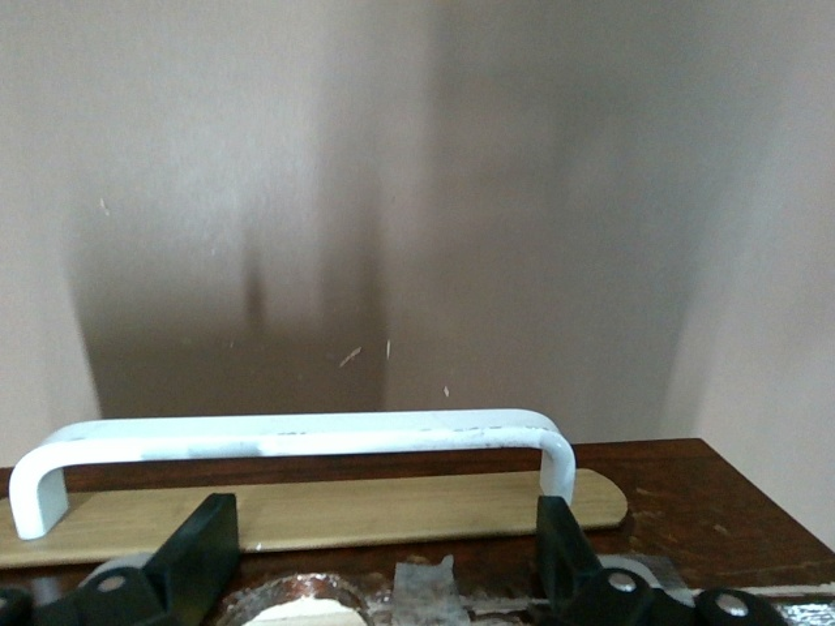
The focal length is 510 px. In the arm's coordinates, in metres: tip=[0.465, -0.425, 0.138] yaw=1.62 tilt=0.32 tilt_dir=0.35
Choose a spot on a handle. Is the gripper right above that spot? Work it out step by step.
Handle: at (302, 437)
Going straight down, the gripper lands at: (389, 509)
Error right in the image ≈ -0.024 m
Error up in the image ≈ 0.032 m
Image right, in the arm's axes = (cos(yaw), sin(yaw)) = (cos(1.62), sin(1.62)) = (-0.049, 0.999)
Image up, in the arm's axes = (-sin(yaw), cos(yaw)) = (-0.999, -0.049)
Move = error right × image right + error up × image up = -0.024 × (-0.049, 0.999) + 0.032 × (-0.999, -0.049) = (-0.031, -0.026) m
Target = tip + move = (0.465, -0.425) + (-0.031, -0.026) = (0.434, -0.451) m
Length of the move = √((-0.031)² + (-0.026)²) = 0.040 m
Lined up (within 0.02 m)? 0.040 ≥ 0.02, so no
